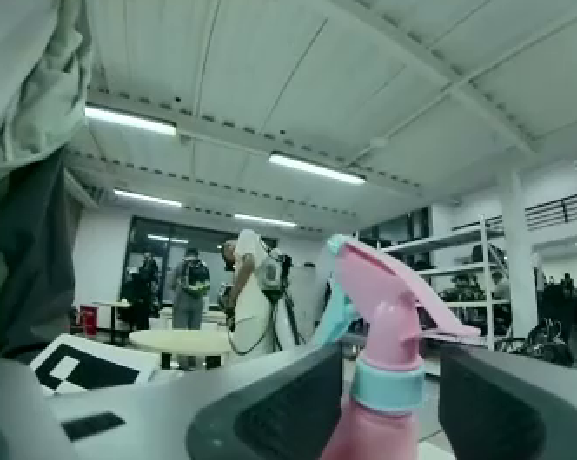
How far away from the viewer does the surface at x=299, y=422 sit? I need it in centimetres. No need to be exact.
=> approx. 8 centimetres
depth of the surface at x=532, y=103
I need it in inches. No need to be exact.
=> approx. 61 inches
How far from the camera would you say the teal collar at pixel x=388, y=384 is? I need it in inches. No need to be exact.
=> approx. 3 inches
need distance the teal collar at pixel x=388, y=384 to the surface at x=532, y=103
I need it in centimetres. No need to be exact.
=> approx. 283 centimetres
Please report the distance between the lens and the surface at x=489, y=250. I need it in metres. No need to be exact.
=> approx. 2.30 metres
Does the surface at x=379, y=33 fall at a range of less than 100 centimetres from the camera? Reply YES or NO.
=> NO
